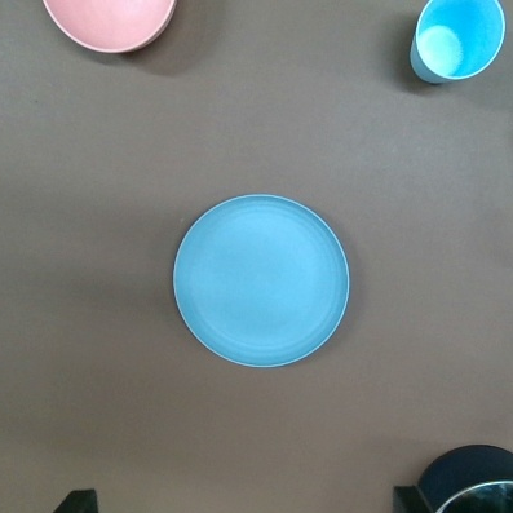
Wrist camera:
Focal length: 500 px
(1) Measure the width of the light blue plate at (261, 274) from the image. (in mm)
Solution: 201 mm.
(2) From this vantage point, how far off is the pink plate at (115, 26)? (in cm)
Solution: 51.9 cm.
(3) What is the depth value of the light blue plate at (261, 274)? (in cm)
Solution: 58.8 cm.
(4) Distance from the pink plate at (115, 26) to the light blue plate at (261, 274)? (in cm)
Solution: 30.4 cm.
